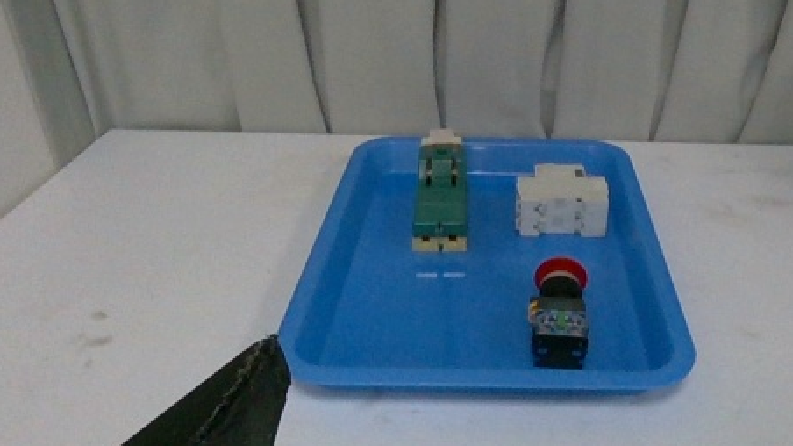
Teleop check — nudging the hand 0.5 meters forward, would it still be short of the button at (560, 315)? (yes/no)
no
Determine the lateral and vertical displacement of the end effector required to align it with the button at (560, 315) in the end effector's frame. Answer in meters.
Move 0.035 meters right and 0.228 meters down.
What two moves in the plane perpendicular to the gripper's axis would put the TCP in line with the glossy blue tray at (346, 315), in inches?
Go 4.6 inches left and 10.2 inches down.
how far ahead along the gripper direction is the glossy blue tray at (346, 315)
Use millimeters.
About 323 millimeters along the axis.
